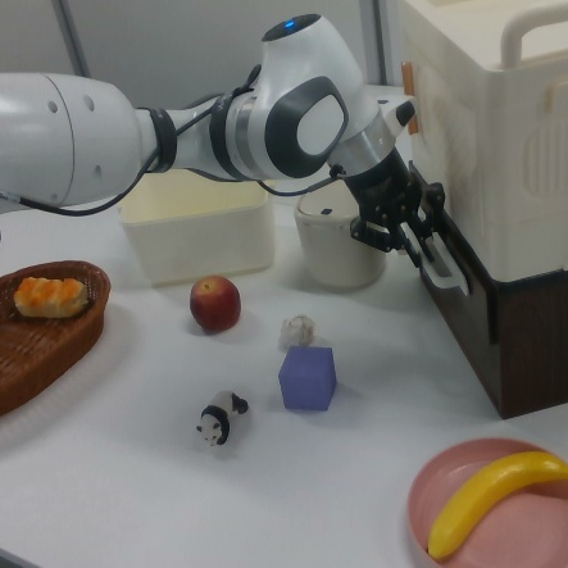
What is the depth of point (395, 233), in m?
0.98
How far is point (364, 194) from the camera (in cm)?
91.8
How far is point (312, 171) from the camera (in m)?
0.81
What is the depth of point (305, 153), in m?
0.79
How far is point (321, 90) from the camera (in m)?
0.80
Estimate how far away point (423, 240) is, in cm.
99.0
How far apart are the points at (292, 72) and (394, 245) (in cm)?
29.2
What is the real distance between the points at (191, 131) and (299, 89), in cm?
13.1
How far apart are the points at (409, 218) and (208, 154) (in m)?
0.27
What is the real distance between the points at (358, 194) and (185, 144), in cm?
21.4
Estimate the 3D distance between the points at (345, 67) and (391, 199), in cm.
17.1
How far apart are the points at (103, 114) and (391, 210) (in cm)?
42.6
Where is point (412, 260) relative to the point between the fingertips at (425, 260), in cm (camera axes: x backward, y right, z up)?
1.0, -1.8, 0.0
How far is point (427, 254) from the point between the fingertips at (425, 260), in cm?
2.1
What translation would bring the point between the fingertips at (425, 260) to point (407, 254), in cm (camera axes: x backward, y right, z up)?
1.6, -2.5, 0.8
